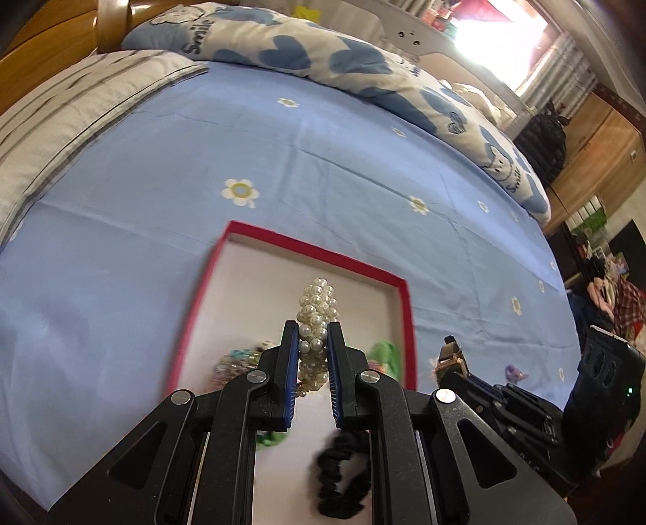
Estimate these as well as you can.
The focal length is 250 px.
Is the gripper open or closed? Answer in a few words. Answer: Nearly closed, with a small gap
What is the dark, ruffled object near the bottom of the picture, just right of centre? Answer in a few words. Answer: A black scrunchie
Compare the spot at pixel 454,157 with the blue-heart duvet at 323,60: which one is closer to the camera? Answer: The blue-heart duvet at 323,60
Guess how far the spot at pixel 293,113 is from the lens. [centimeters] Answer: ~44.5 centimetres
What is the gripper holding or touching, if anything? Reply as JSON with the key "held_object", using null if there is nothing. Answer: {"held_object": "pearl-beaded hair tie"}
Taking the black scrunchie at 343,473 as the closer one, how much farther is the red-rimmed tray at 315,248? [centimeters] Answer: ~9.8 centimetres
